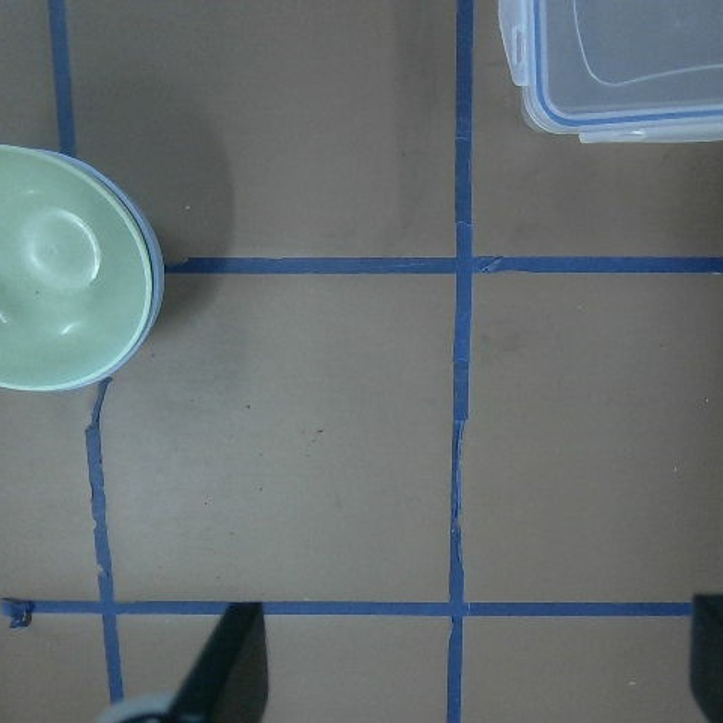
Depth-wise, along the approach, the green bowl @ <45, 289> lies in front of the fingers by 11.4 in.
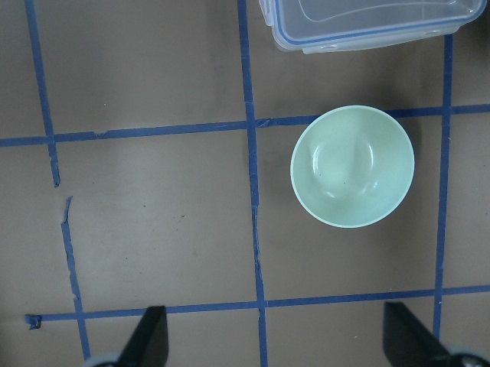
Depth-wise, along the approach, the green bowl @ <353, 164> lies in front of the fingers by 11.5 in.
